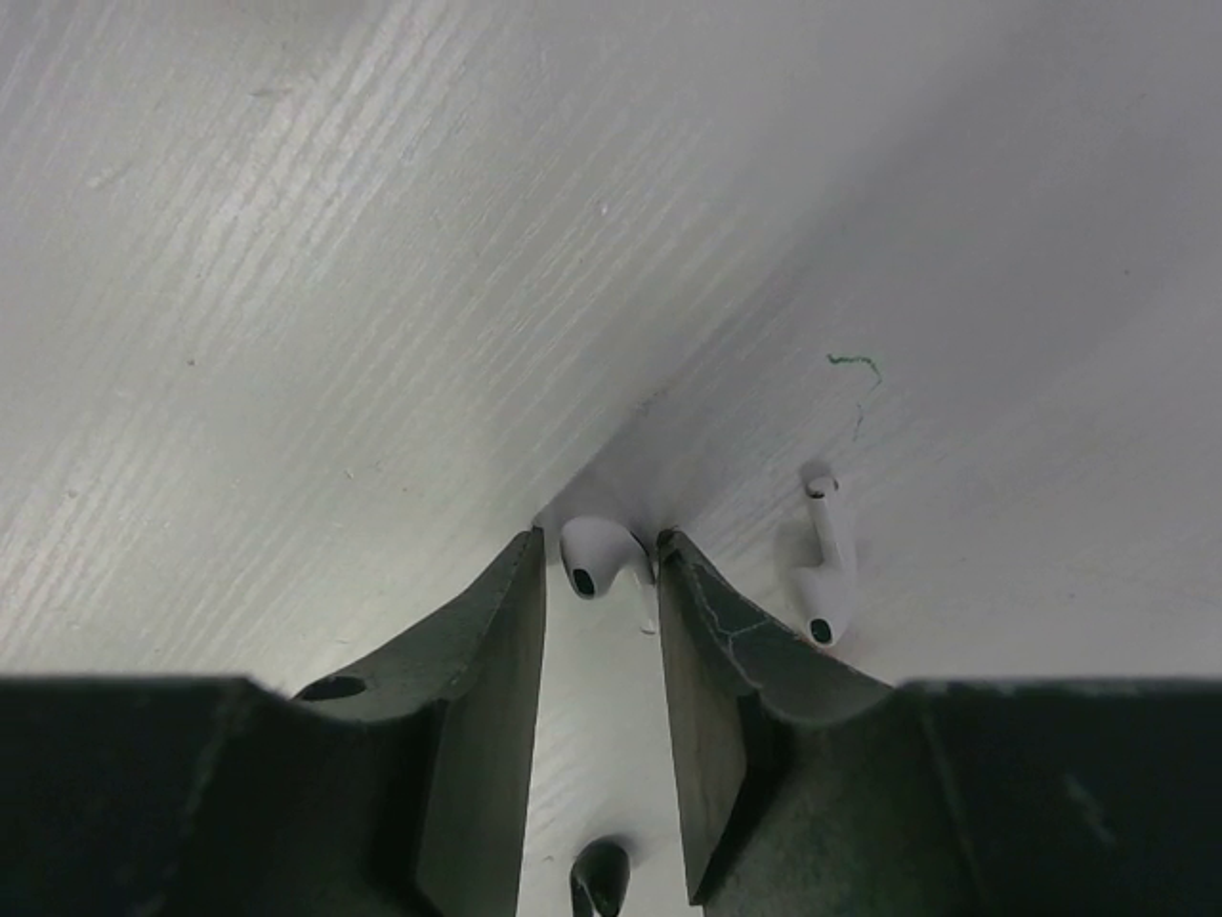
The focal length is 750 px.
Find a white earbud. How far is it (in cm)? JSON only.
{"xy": [596, 545], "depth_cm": 14.3}
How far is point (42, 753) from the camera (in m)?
0.033
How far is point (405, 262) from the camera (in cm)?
12.5
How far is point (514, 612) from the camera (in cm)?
10.3
